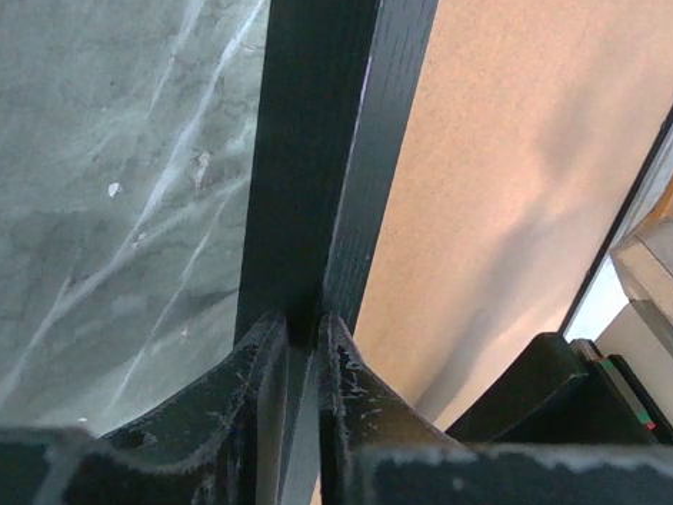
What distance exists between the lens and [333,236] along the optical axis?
0.438 feet

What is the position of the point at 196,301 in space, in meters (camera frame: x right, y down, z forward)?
(-0.034, 0.012, 0.148)

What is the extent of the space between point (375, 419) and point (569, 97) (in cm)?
21.3

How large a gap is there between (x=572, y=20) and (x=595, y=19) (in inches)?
0.89

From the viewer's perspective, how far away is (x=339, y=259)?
0.140 m

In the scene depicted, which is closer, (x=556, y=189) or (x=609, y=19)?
(x=609, y=19)

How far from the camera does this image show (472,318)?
29.8 centimetres

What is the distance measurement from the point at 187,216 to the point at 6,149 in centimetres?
4.3

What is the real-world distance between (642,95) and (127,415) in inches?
12.88

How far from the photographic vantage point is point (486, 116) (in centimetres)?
20.1

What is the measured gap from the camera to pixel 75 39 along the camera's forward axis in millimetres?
92

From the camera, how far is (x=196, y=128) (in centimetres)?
12.0

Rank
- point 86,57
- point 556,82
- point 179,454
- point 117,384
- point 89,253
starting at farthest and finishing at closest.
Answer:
point 556,82 > point 117,384 > point 89,253 > point 86,57 > point 179,454

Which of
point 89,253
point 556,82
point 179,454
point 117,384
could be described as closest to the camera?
point 179,454

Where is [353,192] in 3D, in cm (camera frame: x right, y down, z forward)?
(0.4, -1.3, 13.1)

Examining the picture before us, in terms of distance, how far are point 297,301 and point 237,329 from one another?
2.4cm

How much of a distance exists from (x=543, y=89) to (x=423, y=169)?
0.078 metres

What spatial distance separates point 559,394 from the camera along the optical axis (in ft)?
0.740

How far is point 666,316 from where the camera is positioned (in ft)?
0.625

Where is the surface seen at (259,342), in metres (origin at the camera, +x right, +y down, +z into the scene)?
(-0.015, 0.017, 0.119)

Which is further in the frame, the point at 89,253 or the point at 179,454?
the point at 89,253

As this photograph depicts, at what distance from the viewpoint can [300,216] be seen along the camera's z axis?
13.5 centimetres

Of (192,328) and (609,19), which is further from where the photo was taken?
(609,19)
